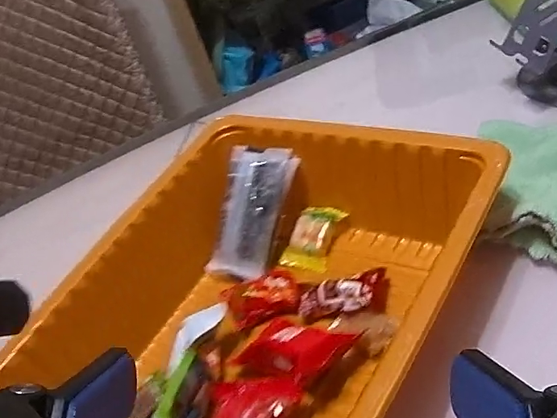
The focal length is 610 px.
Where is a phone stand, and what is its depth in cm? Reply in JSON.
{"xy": [550, 34], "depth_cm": 41.1}
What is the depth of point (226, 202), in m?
0.398
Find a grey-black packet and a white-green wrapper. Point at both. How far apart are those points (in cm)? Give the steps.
Grey-black packet: at (253, 205), depth ≈ 38.8 cm
White-green wrapper: at (175, 406), depth ≈ 29.3 cm
Offset across the image ≈ 10.9 cm
Depth offset = 38.8 - 29.3 = 9.5 cm
Distance = √(offset across the image² + depth offset²) = √(10.9² + 9.5²) = 14.5 cm
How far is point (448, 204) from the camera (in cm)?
34.9
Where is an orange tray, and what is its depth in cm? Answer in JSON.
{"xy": [102, 252], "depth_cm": 35.4}
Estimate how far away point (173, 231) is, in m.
0.391
